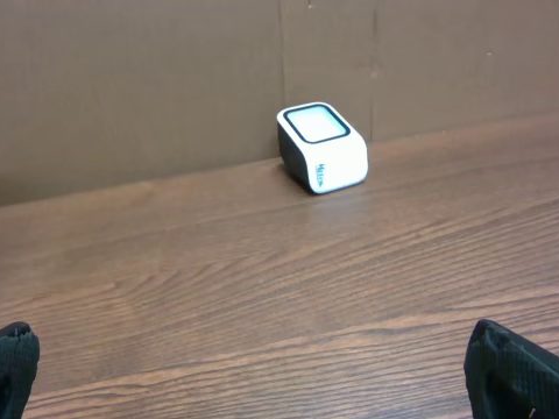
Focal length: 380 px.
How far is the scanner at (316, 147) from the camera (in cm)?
52.2
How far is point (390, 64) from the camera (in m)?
0.590
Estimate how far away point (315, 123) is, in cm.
52.2
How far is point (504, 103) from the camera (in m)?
0.647
